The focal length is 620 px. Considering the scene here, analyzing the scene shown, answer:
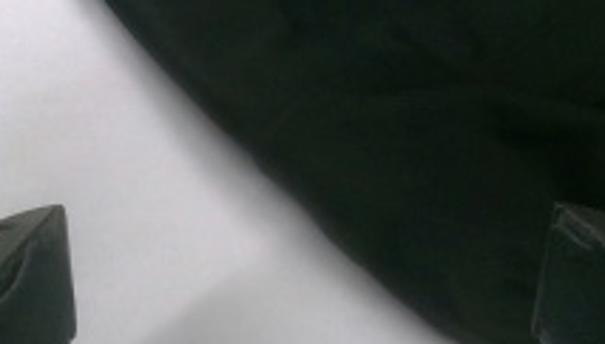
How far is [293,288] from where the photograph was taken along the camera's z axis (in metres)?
0.150

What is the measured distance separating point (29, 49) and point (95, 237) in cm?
6.6

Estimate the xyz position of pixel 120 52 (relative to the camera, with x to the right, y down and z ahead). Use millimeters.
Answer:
(-54, -35, 181)

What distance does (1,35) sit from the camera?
175 millimetres

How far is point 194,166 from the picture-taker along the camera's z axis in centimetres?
16.4

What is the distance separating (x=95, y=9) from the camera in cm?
18.9

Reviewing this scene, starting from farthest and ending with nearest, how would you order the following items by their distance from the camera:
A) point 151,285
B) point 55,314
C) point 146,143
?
point 146,143 > point 151,285 > point 55,314

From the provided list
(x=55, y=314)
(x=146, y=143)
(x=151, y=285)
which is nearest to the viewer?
(x=55, y=314)

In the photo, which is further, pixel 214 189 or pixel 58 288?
pixel 214 189

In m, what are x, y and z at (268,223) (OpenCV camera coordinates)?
(-0.009, 0.013, 0.159)

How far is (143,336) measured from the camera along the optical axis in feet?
0.441

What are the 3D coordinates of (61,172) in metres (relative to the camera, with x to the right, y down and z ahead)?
(-0.062, 0.000, 0.154)

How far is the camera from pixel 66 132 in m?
0.161

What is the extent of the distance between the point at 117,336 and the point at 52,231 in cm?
5.3

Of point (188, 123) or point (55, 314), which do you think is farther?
point (188, 123)

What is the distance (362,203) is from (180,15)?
0.262ft

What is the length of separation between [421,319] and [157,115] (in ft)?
0.291

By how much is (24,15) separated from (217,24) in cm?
5.8

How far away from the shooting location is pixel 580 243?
0.284 ft

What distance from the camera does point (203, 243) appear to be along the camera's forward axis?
151 mm

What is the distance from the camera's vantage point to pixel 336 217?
6.33 inches

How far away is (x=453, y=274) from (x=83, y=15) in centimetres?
13.1
